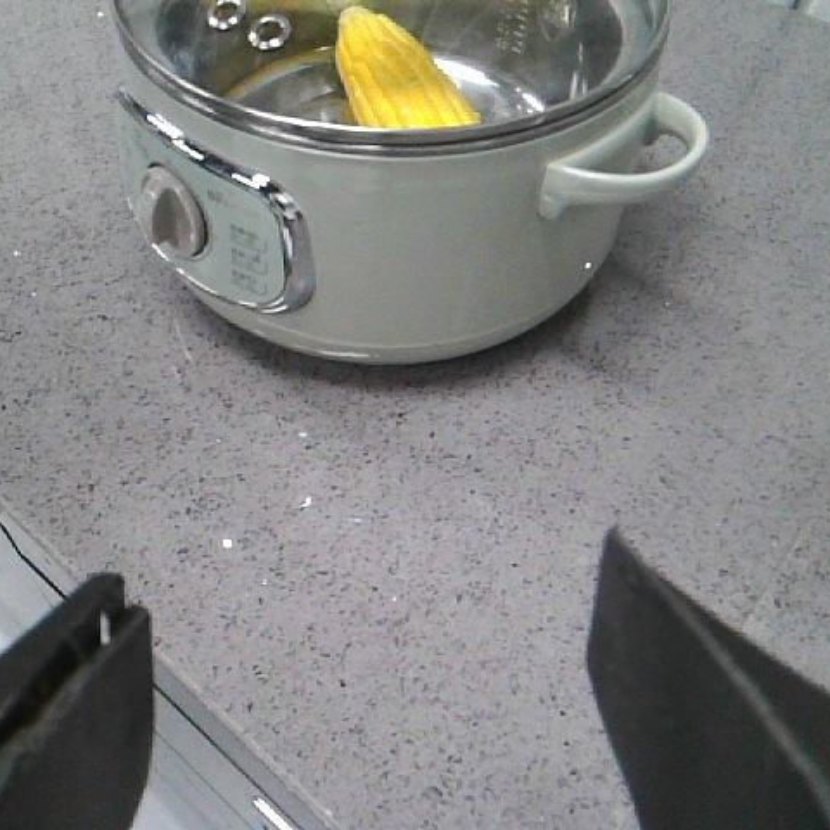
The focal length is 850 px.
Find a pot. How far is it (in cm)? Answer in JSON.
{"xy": [344, 241], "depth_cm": 33.1}
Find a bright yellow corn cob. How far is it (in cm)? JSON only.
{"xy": [395, 85], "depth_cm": 40.5}
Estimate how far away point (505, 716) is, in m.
0.31
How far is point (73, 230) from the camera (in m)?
0.48
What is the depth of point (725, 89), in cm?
57.1
